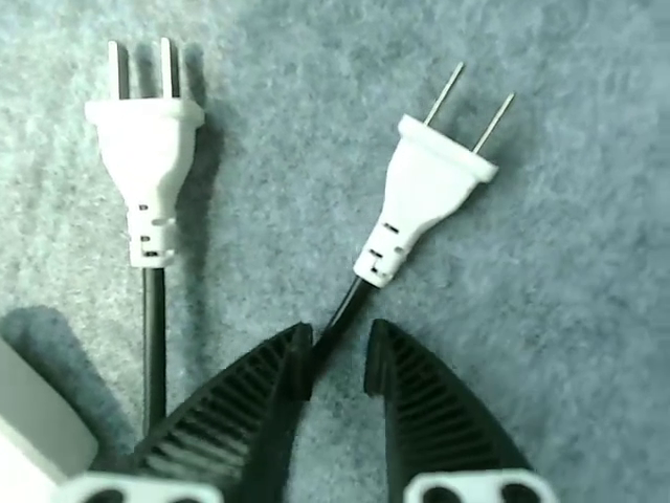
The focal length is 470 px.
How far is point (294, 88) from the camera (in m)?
0.12
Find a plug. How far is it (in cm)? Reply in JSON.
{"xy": [144, 135], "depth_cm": 12.0}
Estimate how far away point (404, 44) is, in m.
0.12
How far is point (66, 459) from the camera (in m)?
0.13
